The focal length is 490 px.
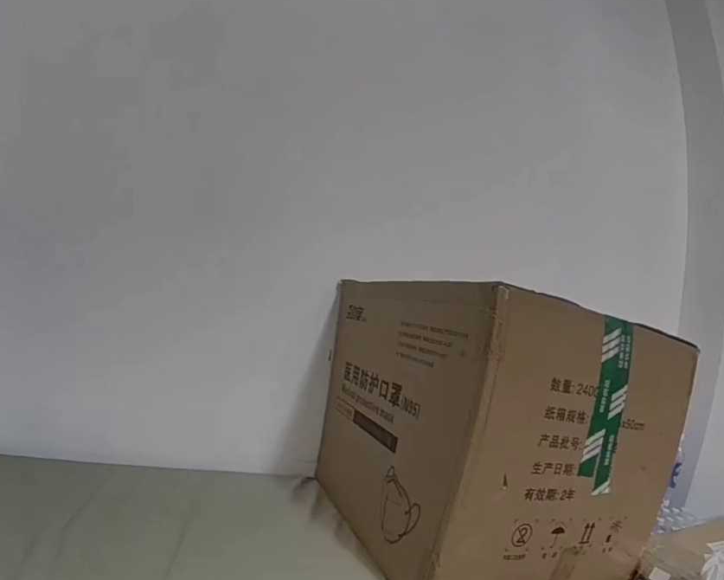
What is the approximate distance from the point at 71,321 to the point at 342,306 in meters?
0.628

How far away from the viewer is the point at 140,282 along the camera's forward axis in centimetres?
101.4

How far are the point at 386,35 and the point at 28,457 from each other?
1387 millimetres

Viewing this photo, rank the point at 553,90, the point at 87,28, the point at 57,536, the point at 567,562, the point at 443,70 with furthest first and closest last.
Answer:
the point at 553,90 > the point at 443,70 > the point at 87,28 > the point at 567,562 > the point at 57,536

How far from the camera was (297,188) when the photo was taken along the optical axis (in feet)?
3.793

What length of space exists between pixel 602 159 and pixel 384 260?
2.983 feet

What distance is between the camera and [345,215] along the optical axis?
1.203m

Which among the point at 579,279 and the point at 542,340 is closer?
the point at 542,340

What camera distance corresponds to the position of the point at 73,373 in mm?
949

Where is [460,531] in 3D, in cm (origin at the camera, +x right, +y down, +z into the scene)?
(15.5, 32.4, 63.7)

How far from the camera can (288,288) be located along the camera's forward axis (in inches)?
45.25

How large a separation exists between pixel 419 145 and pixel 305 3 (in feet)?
1.527

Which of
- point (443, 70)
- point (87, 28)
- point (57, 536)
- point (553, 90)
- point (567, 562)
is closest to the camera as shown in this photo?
point (57, 536)

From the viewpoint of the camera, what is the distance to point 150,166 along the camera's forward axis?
102.4 cm

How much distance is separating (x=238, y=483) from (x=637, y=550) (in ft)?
2.850

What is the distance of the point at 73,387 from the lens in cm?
94.8

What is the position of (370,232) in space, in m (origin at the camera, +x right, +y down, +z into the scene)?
(0.024, -0.141, 1.229)

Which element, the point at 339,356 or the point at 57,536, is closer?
the point at 57,536

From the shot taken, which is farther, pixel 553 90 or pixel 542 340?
pixel 553 90

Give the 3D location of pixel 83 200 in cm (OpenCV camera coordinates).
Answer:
(-59.1, -22.5, 96.4)

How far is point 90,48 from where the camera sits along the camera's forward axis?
96.6 centimetres

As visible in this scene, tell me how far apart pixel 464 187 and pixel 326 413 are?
0.701 m

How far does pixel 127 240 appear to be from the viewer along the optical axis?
1.003 m
